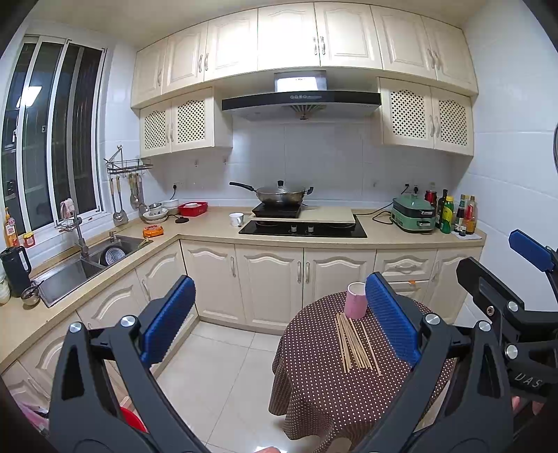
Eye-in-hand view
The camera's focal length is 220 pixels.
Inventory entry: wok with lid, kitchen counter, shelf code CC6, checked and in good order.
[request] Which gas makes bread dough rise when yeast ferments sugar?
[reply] Carbon dioxide makes the dough rise.
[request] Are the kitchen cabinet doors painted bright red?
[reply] No, the cabinet doors are a cream or off-white colour.
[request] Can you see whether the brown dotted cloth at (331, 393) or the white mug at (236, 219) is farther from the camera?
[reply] the white mug
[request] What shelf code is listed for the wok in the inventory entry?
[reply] The shelf code listed for the wok is CC6.
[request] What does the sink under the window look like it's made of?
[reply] It looks like it's made of stainless steel.
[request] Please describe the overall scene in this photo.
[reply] This is a kitchen with cream cabinets above and below an L-shaped countertop, a sink by the window and a pan near the cooktop under a range hood. In front is a table with a dark dotted cover, holding a pink container and some chopsticks. Black gripper parts with blue pads show along the bottom and right edges.
